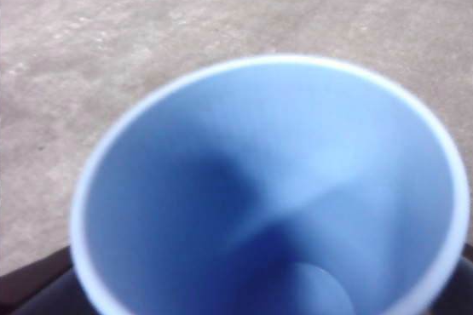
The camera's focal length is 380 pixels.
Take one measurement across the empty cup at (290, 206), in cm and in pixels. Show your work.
True size: about 7.9 cm
Endpoints: (72, 206), (469, 206)
Size in the image = 469 - 72 = 397 px
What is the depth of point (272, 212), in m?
0.142
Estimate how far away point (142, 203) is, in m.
0.099
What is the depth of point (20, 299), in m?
0.067
